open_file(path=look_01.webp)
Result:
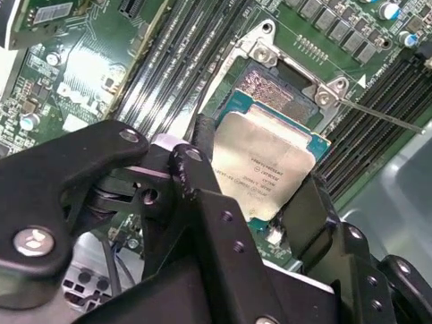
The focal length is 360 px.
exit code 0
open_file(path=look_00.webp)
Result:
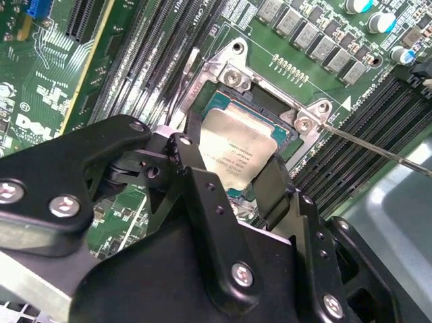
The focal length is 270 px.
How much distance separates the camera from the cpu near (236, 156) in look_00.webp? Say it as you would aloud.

Fifteen centimetres

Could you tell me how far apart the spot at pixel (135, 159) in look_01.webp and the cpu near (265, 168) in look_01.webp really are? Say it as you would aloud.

Six centimetres

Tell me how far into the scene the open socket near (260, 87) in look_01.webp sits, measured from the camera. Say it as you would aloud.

Twenty-one centimetres

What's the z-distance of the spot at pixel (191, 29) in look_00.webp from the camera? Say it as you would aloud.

Thirteen centimetres

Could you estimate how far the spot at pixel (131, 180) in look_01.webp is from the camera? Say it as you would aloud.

Ten centimetres

